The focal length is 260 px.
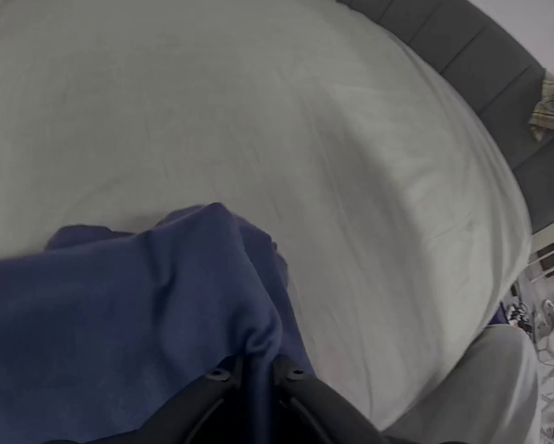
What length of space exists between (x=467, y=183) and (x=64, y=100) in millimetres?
585

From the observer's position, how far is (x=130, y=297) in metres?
0.12

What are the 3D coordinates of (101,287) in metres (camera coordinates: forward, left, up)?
(0.115, 0.092, -0.034)

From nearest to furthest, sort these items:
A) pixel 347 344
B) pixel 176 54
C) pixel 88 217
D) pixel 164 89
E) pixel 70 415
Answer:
pixel 70 415, pixel 88 217, pixel 347 344, pixel 164 89, pixel 176 54

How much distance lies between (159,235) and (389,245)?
212mm

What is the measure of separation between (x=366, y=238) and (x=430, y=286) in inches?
3.91

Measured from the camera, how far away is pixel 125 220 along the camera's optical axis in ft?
0.53

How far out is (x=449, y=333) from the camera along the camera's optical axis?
0.24m

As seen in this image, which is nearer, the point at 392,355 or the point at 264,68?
the point at 392,355

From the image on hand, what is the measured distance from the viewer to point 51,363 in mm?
92

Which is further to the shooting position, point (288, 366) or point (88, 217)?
point (88, 217)

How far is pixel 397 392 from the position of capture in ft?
0.63

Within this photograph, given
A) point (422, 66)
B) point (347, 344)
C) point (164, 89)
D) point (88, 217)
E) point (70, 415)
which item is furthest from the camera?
point (422, 66)

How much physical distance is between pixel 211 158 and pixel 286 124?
0.10m

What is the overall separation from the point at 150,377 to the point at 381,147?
34.5 centimetres

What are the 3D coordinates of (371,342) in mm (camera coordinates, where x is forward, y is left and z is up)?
(197, -81, -99)

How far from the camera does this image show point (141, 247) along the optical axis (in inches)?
5.16

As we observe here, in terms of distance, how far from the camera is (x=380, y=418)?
0.18m

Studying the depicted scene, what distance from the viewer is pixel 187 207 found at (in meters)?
0.18

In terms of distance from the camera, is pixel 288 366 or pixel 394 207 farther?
pixel 394 207

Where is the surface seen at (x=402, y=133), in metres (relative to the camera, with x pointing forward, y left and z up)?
(0.368, -0.194, 0.138)

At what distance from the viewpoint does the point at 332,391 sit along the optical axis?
7.4 centimetres

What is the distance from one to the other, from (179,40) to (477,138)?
0.64 meters
